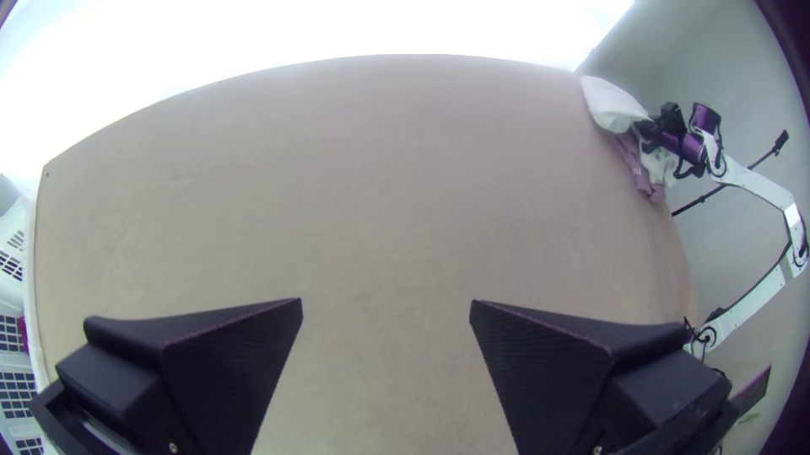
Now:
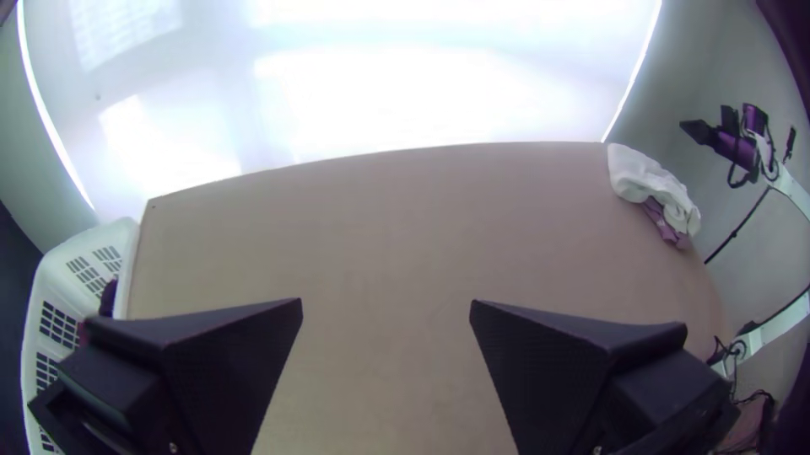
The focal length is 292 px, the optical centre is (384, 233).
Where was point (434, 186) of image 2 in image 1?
[372, 106]
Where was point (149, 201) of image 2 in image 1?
[44, 168]
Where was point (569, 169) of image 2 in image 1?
[543, 97]
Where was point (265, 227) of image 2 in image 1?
[150, 182]
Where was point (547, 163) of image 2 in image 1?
[517, 86]
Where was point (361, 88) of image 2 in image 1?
out of view
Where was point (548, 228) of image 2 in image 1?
[519, 170]
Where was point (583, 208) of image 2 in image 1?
[559, 147]
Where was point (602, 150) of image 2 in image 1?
[578, 81]
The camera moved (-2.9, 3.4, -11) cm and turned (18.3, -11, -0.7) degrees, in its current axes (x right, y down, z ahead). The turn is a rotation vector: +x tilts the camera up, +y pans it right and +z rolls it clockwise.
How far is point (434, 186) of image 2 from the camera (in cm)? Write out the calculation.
Same point in image 1: (372, 106)
Lens distortion: too large to triangulate
Estimated depth ~ 46.2 cm
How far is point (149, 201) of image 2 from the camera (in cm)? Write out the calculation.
Same point in image 1: (44, 168)
Lens distortion: too large to triangulate
Estimated depth ~ 41.1 cm
